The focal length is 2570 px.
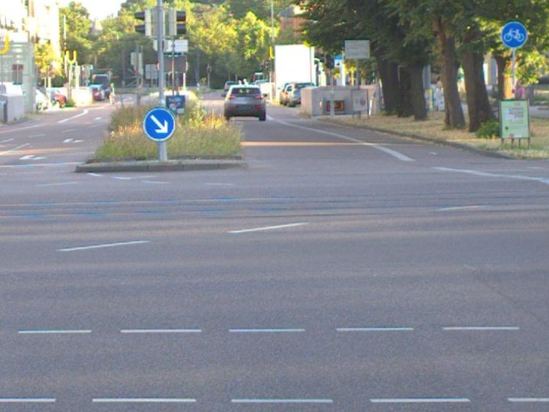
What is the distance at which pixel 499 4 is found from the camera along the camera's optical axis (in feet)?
222

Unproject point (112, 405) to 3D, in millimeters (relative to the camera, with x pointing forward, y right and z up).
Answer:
(12815, -806, -988)

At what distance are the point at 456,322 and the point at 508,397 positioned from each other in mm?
4324

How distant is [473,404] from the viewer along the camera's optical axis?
13.0 metres

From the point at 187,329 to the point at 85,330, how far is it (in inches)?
26.7

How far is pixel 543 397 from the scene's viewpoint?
13.4 m

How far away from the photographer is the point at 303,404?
1293 cm

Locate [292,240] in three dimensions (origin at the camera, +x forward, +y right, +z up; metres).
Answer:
(25.49, 0.17, -0.34)

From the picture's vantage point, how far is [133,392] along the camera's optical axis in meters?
13.6

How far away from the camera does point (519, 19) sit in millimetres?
65174

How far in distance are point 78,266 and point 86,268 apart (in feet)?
0.96

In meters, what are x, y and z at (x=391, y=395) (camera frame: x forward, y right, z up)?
(13.44, 0.61, -0.98)

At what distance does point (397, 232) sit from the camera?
26764 mm

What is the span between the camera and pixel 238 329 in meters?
17.1

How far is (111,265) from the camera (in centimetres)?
2267
